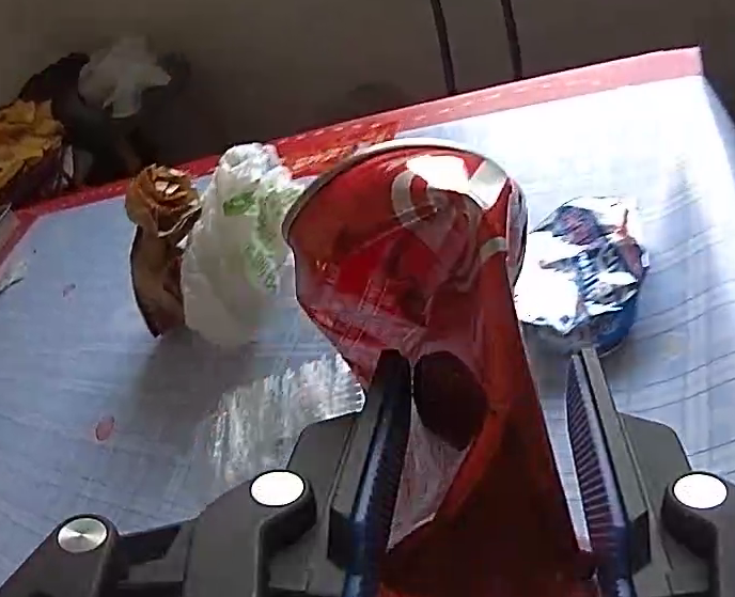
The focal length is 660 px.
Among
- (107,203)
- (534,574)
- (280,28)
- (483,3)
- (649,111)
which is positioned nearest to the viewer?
(534,574)

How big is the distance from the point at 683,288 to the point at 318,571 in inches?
13.40

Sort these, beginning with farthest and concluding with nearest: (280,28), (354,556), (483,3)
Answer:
(280,28) > (483,3) > (354,556)

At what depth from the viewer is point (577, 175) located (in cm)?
48.5

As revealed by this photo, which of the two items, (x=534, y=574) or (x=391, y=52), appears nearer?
(x=534, y=574)

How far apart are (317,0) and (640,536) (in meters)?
1.518

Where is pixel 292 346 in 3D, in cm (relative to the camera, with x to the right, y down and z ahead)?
(-5.9, 3.8, 51.5)

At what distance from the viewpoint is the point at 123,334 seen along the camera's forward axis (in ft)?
2.144

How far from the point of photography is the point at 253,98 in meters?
1.638

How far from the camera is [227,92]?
1638mm

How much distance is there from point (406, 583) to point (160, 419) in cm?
46.8

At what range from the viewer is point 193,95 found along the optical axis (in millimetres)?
1622

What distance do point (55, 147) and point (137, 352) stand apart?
3.140 feet

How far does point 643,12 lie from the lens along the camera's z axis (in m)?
1.270

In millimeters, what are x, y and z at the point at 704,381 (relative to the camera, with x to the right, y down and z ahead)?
(168, 47, 302)

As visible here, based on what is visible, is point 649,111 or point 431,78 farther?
point 431,78

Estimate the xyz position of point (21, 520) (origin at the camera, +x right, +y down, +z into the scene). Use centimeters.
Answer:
(-32.5, 21.3, 52.7)

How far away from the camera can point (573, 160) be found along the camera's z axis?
50.2cm

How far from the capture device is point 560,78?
1.963 ft

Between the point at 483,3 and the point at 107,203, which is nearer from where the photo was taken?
the point at 107,203

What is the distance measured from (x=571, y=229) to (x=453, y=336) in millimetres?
341

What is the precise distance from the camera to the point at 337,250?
0.382 feet

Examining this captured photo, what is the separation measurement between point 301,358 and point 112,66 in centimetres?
119.2
